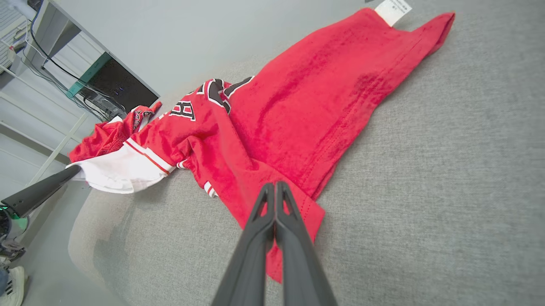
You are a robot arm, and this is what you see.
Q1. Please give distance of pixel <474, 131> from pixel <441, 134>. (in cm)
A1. 1.8 cm

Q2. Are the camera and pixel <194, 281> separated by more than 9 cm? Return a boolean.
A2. True

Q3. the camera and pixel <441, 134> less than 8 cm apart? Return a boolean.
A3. False

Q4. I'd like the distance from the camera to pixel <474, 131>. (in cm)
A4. 13.1 cm

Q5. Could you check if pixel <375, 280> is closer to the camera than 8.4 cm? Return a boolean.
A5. False

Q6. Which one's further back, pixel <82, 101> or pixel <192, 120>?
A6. Pixel <82, 101>

